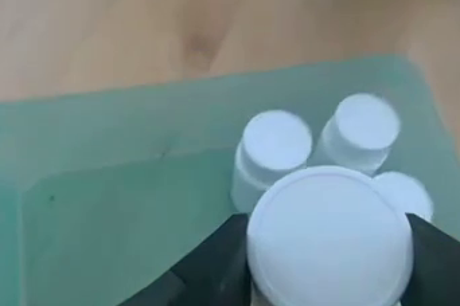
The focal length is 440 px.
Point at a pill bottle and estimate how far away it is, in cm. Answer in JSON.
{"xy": [328, 259], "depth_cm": 9.2}
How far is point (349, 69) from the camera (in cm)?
26.3
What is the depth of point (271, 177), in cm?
22.5
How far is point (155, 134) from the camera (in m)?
0.27
